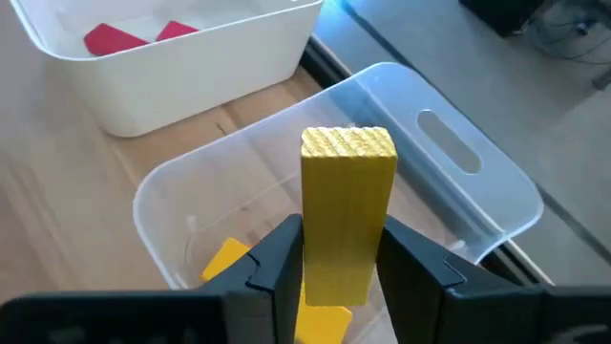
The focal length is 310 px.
Is the yellow block near (348, 156) less than 100 mm from where the fingers end?

yes

